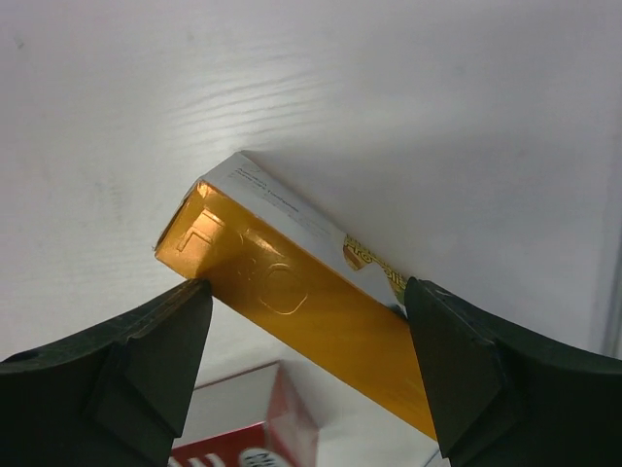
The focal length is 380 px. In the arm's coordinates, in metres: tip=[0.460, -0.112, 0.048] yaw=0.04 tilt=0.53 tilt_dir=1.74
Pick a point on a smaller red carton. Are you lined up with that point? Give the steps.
Smaller red carton: pixel (249, 418)
Spot straight below the gripper: (301, 280)
Error right in the image ≈ -0.024 m
Error up in the image ≈ -0.075 m
Image right, in the arm's axes = (cos(yaw), sin(yaw)) = (cos(0.04), sin(0.04)) = (0.999, 0.040)
Image up, in the arm's axes = (-sin(yaw), cos(yaw)) = (-0.040, 0.999)
Move = error right × image right + error up × image up = -0.024 × (0.999, 0.040) + (-0.075) × (-0.040, 0.999) = (-0.021, -0.076) m
Target = tip + move = (0.460, -0.112) + (-0.021, -0.076) = (0.439, -0.188) m
Length of the move = √((-0.021)² + (-0.076)²) = 0.079 m
Lined up (within 0.02 m)? 0.079 ≥ 0.02, so no
